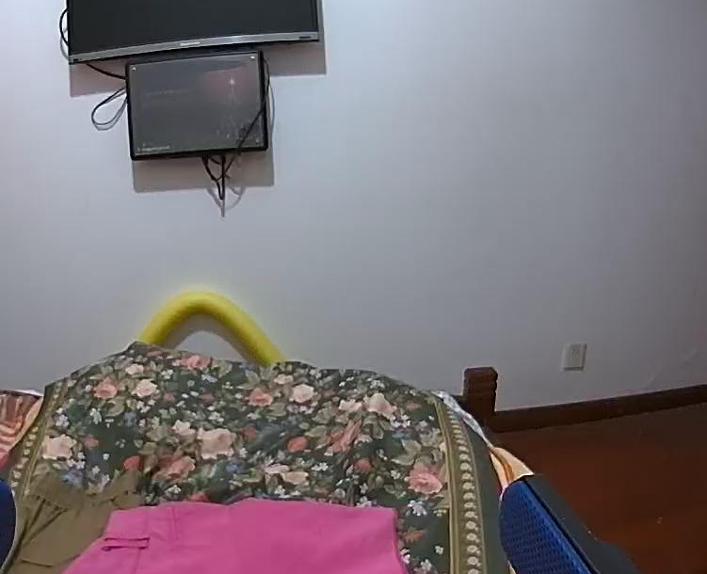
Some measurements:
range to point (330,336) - 183 centimetres
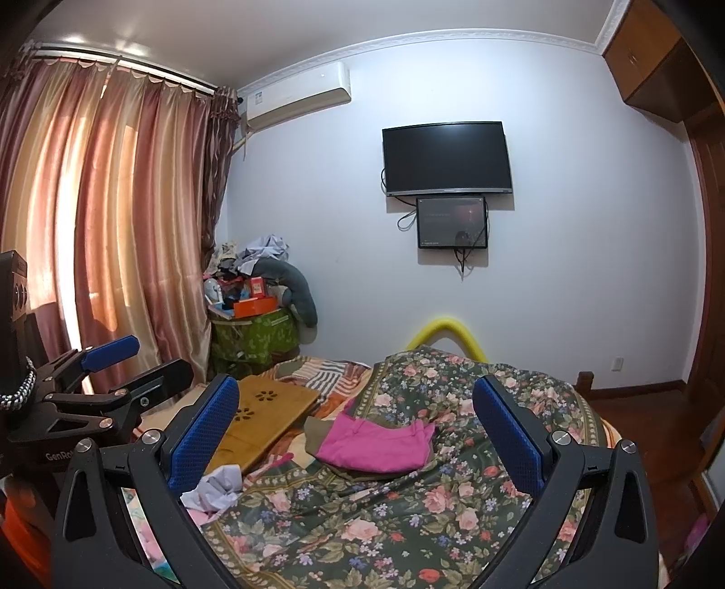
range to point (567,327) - 134 centimetres
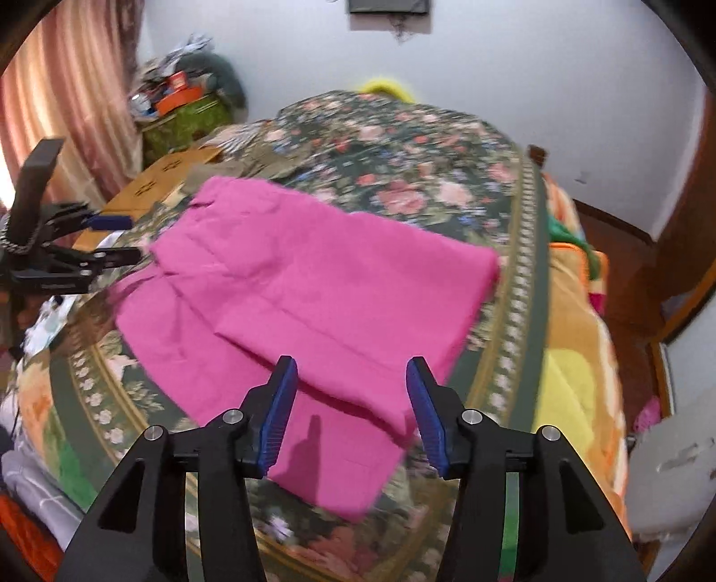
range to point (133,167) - 118 centimetres
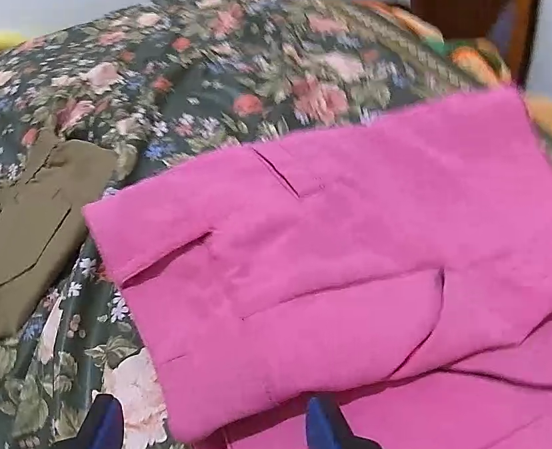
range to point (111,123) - 40 centimetres
